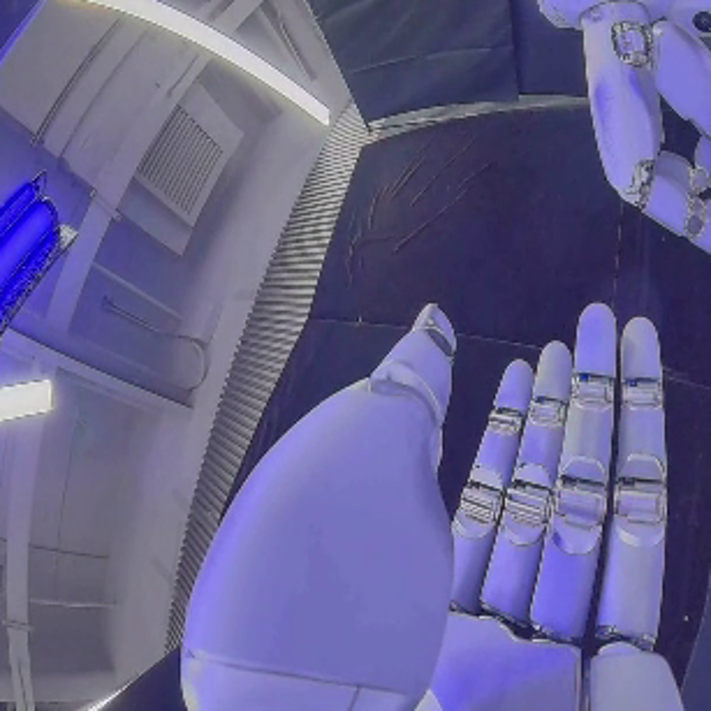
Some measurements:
What's the distance from my viewpoint to point (x=286, y=116)? I need it in m. Format: JSON Answer: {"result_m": 2.31}
Which is closest to the camera between point (x=688, y=339) and point (x=156, y=631)? Format: JSON Answer: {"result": "point (x=688, y=339)"}
i need the depth for point (x=378, y=255)
I need it in m. Format: JSON Answer: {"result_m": 1.12}
Where along the depth axis is point (x=306, y=142), counting from the camera? I need it in m. Format: JSON Answer: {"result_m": 1.96}
What distance is there between point (x=156, y=631) and point (x=235, y=295)? I need it in m. Format: JSON Answer: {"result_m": 1.61}
distance camera point (x=235, y=295)
I need it in m. Format: JSON Answer: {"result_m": 1.85}
Please report the distance between the lens and point (x=390, y=239). I need it in m. Format: JSON Answer: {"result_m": 1.11}
Measure the straight-line distance from point (x=306, y=142) to point (x=390, y=239). I need it in m. Format: JSON Answer: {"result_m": 1.25}
